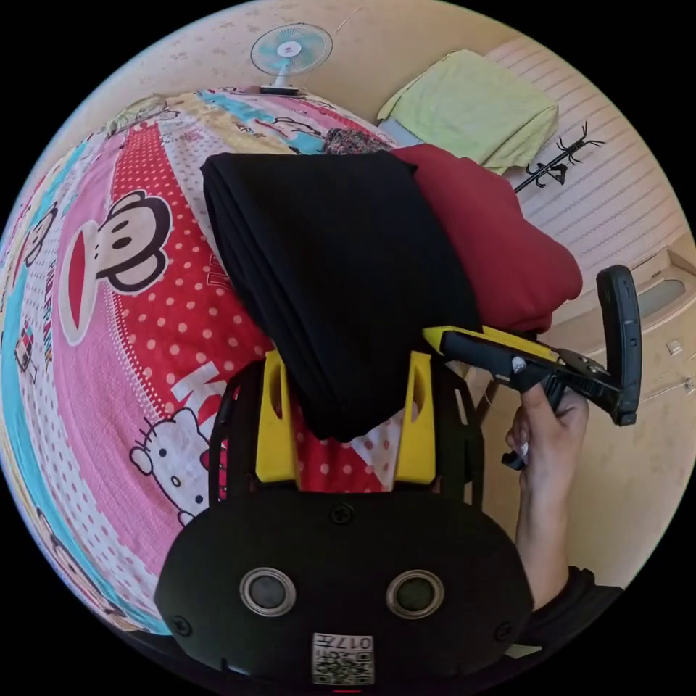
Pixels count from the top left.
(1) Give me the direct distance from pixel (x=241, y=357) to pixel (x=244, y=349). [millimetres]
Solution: 5 millimeters
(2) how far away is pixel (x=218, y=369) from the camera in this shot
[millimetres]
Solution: 101 millimeters
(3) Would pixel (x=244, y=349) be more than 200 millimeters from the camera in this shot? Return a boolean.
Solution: false
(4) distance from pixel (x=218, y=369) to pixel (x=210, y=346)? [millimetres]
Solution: 15 millimeters
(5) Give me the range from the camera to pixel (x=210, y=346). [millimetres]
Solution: 102 millimeters
